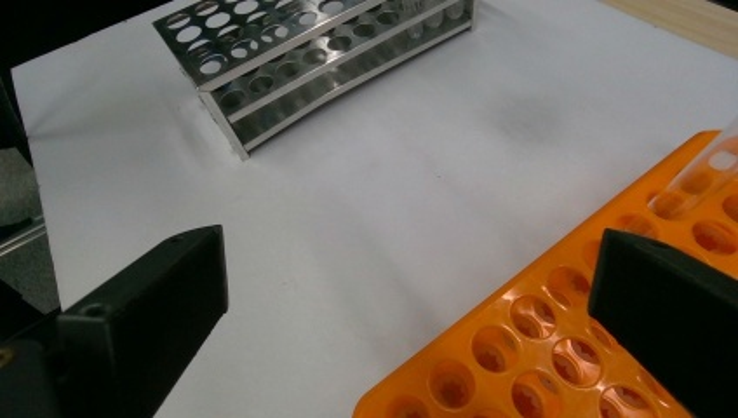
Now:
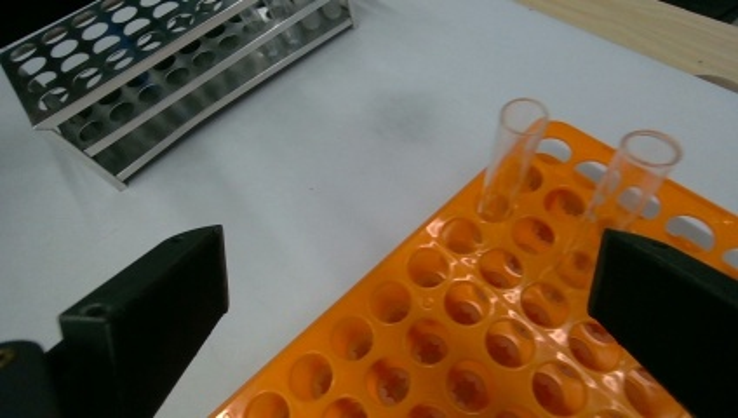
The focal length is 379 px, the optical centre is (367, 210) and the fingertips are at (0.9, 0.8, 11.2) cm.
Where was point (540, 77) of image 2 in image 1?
[669, 92]
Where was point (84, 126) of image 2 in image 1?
[226, 93]
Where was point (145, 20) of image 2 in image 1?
[292, 0]
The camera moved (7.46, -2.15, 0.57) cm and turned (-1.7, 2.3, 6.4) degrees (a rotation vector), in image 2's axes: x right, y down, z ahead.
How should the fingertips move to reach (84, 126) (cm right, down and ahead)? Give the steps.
Same point in image 1: (226, 93)
Lens distortion: small
With the camera's turn undone = (226, 93) rotated by (1.7, -2.3, -6.4) degrees = (194, 96)
Disparity in x = 194 - 84 = 110 px
Pixels from centre = 194 - 367 = -173 px
Depth = (focal length · move right - pixels from centre · move ahead) / disparity = (379 · 7.46 - (-173) · 0.57) / 110 = (2827.34 - (-98.61)) / 110 = 2925.95 / 110 = 26.6 cm
Right of the camera ≈ -20.1 cm
Down from the camera ≈ -6.0 cm
Offset = (right, down, depth) - fingertips = (-20.1, -6.0, 26.6) - (0.9, 0.8, 11.2) = (-21.0, -6.8, 15.4) cm
Is that point where the fingertips would close? no
